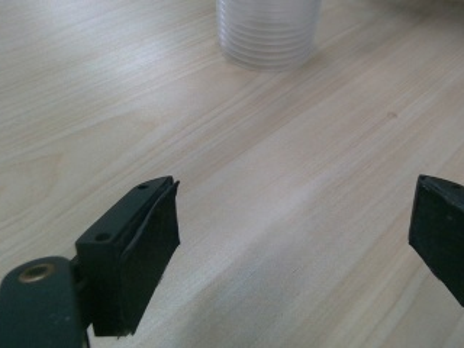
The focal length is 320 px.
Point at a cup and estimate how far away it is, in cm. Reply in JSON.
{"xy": [266, 26], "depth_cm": 19.5}
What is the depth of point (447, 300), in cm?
13.9
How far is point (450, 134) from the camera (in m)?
0.20
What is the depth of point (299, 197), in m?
0.17
